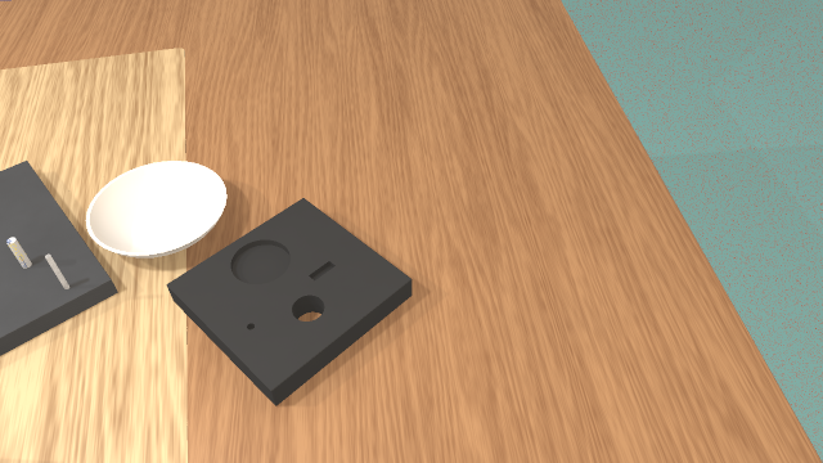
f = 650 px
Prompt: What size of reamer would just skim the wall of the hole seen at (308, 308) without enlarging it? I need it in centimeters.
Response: 2.5cm

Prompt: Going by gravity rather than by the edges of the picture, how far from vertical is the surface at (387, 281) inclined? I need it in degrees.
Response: 90 degrees

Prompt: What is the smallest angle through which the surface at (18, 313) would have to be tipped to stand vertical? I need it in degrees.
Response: 90 degrees

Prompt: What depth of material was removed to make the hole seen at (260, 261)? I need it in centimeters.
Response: 0.6cm

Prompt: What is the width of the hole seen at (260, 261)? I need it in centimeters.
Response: 4.9cm

